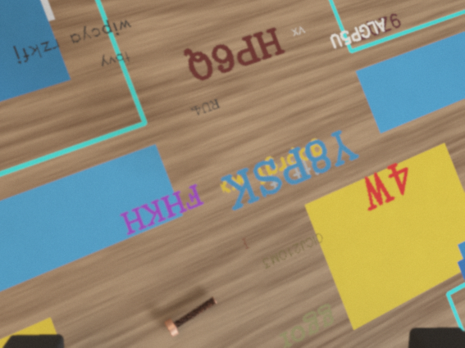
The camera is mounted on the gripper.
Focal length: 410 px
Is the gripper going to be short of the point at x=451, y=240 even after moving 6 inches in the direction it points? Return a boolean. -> false
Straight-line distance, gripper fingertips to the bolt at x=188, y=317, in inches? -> Approximately 1.5 inches.
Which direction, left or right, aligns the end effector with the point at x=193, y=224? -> Going by the photo, left.
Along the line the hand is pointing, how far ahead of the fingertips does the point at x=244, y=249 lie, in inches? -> Approximately 1.8 inches.
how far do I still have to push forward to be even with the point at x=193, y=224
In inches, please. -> Something like 1.8 inches.
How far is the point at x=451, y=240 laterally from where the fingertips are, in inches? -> Just about 3.7 inches to the right.
